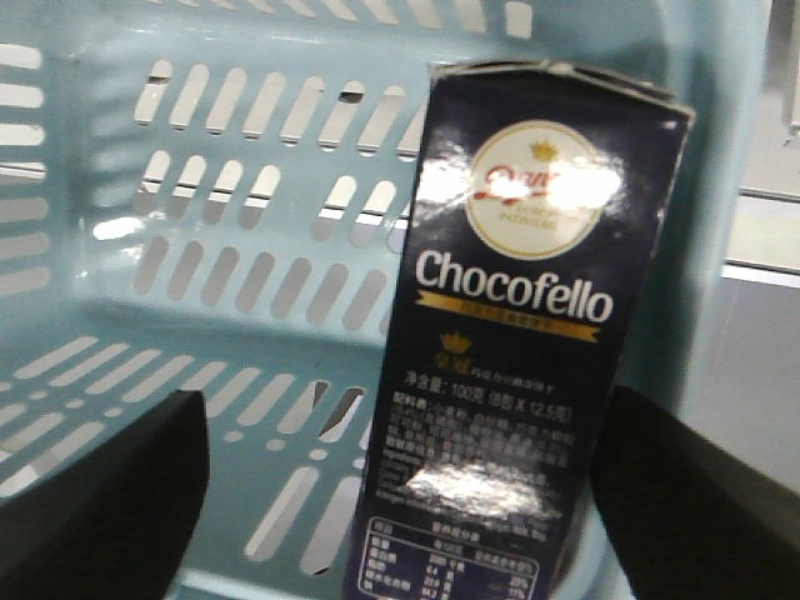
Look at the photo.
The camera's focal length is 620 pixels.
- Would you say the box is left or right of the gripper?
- The box is positioned to the gripper's right.
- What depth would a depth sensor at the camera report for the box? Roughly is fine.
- The depth of the box is 4 inches.
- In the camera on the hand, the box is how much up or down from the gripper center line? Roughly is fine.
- In the tool frame, the box's up/down displacement from the approach line is 1 inch up.
